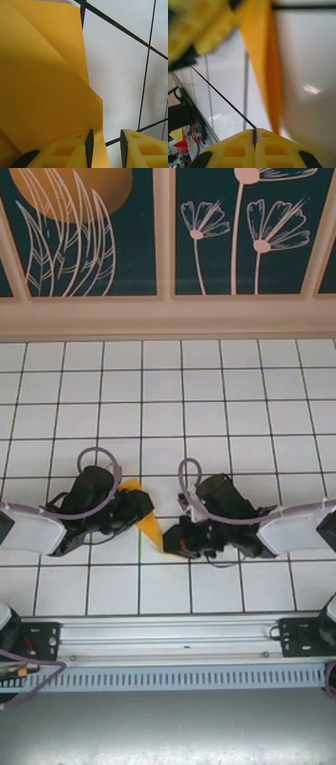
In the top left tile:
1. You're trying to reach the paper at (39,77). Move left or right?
left
